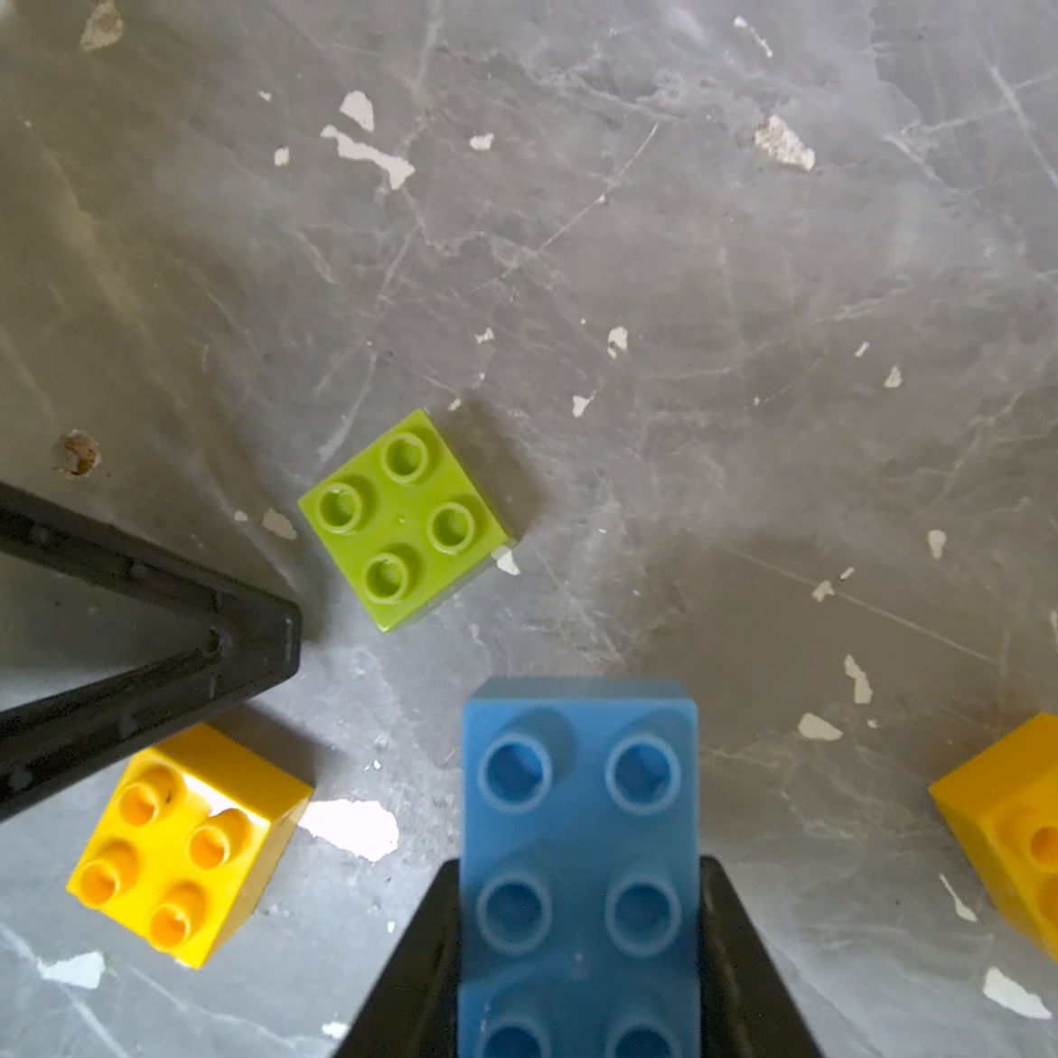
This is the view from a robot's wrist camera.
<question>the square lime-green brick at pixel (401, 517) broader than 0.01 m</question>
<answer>yes</answer>
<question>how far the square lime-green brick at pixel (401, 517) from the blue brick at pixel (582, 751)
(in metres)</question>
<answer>around 0.065 m</answer>
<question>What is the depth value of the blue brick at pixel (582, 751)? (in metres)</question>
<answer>around 0.078 m</answer>
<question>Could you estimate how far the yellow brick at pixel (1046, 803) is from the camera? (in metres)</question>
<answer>around 0.122 m</answer>
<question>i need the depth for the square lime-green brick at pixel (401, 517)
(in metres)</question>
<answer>around 0.123 m</answer>
